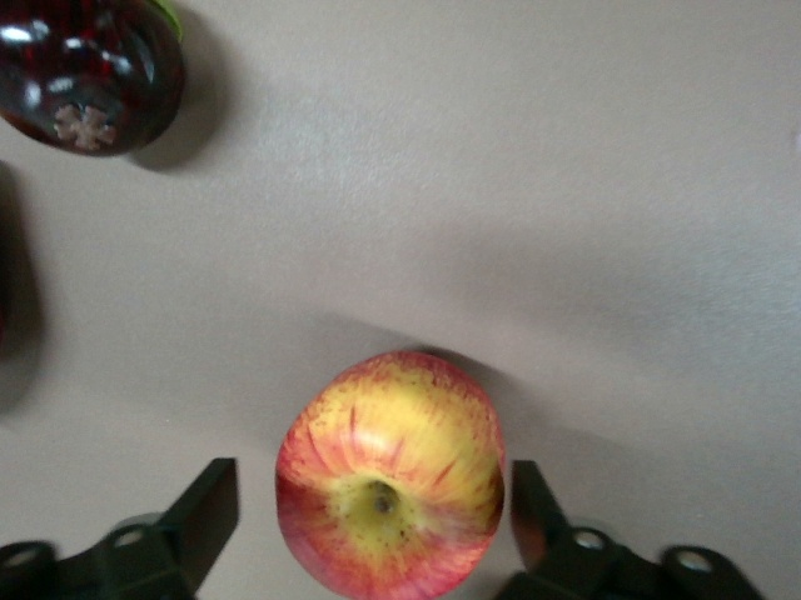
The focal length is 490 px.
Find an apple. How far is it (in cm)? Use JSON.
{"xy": [391, 461], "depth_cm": 13.4}
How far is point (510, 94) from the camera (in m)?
0.168
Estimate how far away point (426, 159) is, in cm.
17.7
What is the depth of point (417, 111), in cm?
17.5
